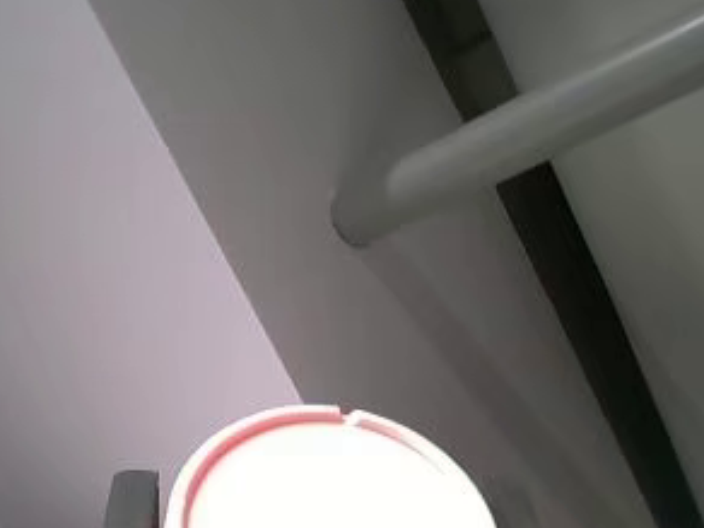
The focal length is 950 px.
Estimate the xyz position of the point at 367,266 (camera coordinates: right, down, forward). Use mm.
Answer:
(11, 3, 769)

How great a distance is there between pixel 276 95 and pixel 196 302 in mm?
185

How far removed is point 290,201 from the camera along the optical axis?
0.724 meters

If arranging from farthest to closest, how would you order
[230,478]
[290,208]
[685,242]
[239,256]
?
[685,242], [290,208], [239,256], [230,478]

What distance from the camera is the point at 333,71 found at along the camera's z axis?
82.6 cm

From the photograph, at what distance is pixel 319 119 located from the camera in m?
0.789

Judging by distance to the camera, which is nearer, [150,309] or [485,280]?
[150,309]

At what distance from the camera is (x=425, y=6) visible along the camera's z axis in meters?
0.967

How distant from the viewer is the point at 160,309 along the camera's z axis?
69.6 cm

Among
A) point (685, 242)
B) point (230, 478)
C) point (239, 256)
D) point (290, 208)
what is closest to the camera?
point (230, 478)

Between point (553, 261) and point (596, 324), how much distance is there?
76 millimetres

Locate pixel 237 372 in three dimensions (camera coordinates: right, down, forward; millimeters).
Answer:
(-83, 78, 678)

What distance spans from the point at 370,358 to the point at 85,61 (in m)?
0.297

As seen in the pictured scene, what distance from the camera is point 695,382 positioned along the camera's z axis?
906mm

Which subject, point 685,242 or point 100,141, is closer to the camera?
point 100,141

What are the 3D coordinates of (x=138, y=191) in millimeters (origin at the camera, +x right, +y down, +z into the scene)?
(-151, -50, 669)

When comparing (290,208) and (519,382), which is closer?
(290,208)

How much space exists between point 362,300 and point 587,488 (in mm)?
328

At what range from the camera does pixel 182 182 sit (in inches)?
25.37

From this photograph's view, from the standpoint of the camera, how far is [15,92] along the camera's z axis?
70.7cm

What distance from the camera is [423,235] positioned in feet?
2.767

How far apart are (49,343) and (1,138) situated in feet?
0.576

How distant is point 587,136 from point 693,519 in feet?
1.742
